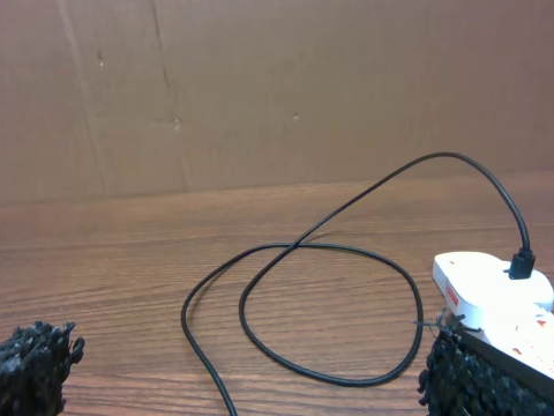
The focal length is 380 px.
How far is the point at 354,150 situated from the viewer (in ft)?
2.006

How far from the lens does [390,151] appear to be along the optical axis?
61.1 cm

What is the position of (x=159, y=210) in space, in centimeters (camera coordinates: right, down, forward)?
(-18.8, 0.4, 59.0)

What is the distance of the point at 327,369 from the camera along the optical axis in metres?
0.309

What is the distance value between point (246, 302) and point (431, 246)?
227 millimetres

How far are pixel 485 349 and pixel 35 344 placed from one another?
0.096 metres

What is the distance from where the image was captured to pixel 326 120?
0.591 metres

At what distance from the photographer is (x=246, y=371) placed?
0.311m

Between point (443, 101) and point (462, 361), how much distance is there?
565 mm

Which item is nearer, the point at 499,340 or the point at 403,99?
the point at 499,340

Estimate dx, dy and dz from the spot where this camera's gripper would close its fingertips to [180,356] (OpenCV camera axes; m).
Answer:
(-0.080, 0.097, 0.233)

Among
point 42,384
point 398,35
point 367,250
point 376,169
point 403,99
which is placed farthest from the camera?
point 376,169

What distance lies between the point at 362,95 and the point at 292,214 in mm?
209

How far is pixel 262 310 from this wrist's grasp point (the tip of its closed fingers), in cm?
28.8

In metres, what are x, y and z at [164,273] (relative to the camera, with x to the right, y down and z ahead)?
(-0.135, 0.078, 0.441)

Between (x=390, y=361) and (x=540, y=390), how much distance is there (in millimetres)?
269

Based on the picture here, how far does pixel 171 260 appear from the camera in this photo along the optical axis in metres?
0.462

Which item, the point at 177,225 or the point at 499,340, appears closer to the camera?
the point at 499,340

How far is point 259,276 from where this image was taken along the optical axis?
0.420m

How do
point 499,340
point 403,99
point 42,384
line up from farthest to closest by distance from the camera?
point 403,99
point 499,340
point 42,384

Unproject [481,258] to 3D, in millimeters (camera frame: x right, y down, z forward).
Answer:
(173, 43, 329)

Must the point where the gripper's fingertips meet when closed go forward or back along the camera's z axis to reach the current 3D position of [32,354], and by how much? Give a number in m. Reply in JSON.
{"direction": "back", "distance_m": 0.019}

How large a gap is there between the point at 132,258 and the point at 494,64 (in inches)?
22.40

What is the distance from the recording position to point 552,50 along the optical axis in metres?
0.539

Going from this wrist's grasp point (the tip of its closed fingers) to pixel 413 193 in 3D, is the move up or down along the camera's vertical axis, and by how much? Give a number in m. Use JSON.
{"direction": "up", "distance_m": 0.056}

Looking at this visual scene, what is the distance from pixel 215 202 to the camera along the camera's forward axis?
0.600 meters

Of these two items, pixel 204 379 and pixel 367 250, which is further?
pixel 367 250
